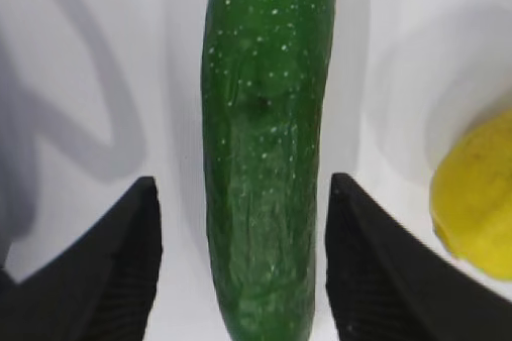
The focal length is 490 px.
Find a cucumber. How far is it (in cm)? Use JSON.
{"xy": [265, 133], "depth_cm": 17.5}
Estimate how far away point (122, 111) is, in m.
0.233
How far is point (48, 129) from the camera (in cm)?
24.5
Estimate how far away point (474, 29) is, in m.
0.189
